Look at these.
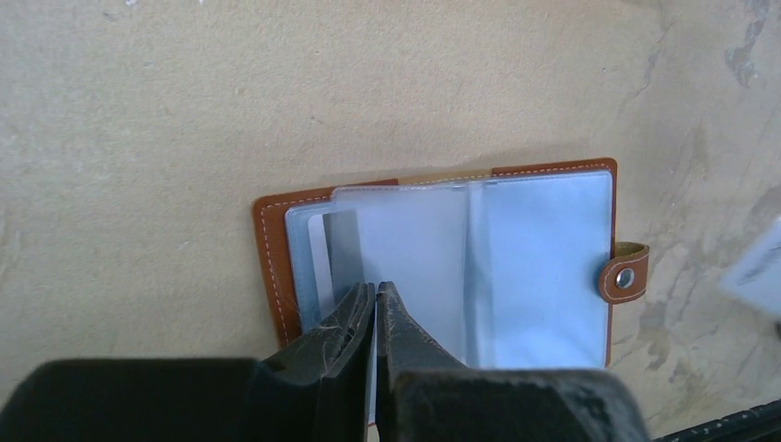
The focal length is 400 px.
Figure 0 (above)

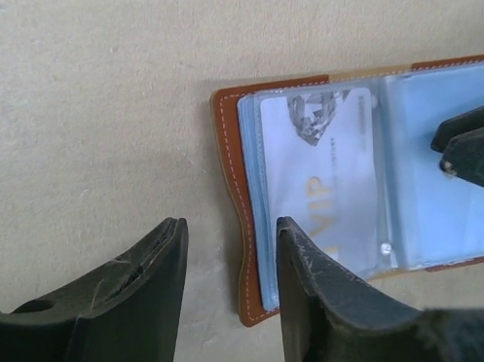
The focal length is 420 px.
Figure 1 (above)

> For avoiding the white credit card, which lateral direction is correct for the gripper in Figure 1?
left
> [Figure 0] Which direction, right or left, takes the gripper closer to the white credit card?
right
